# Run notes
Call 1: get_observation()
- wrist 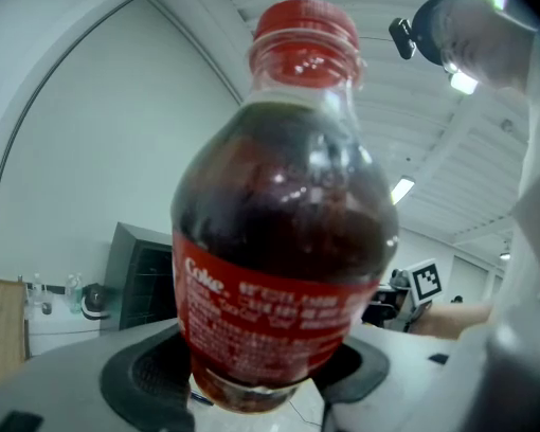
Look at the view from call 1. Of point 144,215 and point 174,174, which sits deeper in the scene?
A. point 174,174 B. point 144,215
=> A
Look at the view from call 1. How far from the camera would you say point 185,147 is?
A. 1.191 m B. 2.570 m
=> A
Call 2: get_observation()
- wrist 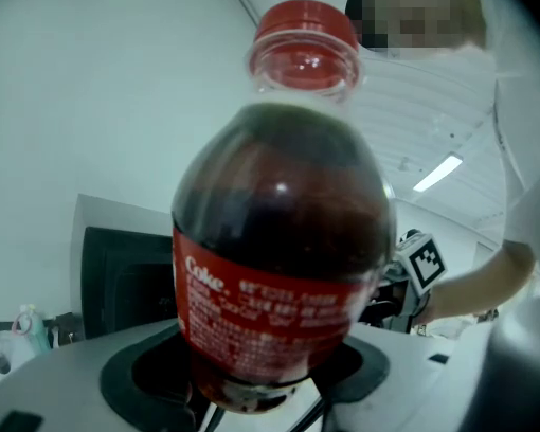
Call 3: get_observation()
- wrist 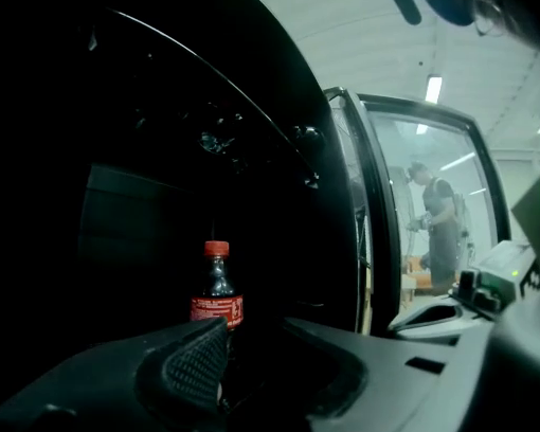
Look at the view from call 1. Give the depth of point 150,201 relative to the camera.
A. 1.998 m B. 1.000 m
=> B
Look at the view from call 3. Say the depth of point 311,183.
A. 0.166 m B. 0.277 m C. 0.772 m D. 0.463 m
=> B
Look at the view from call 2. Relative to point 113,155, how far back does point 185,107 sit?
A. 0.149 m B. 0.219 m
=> B
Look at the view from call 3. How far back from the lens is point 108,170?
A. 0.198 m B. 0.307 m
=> A
